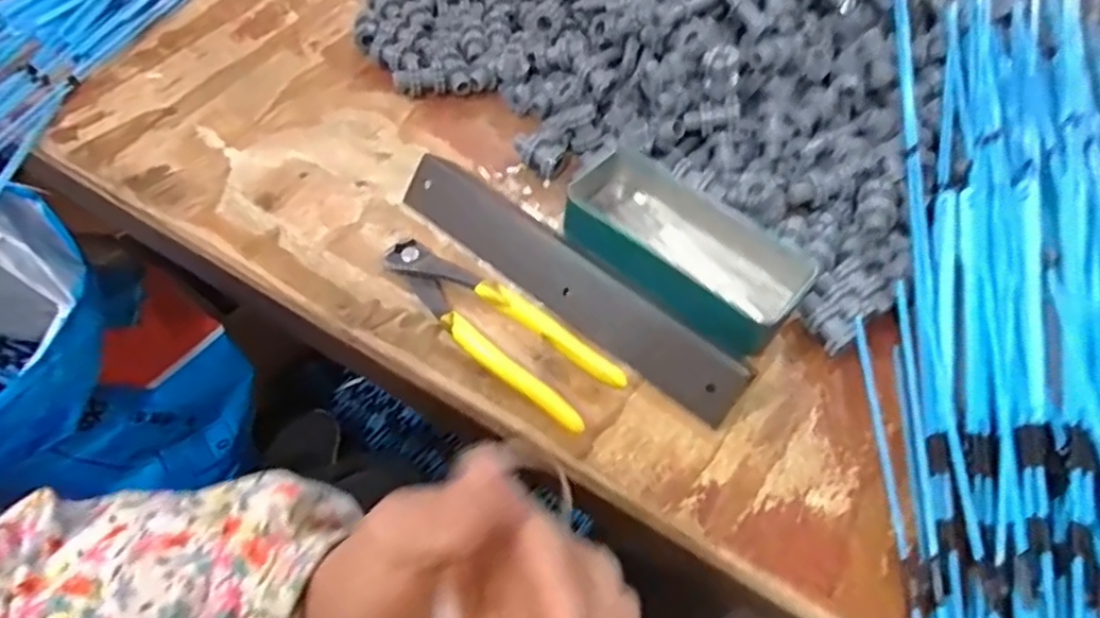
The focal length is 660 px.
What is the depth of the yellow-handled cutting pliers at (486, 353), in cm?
39.4
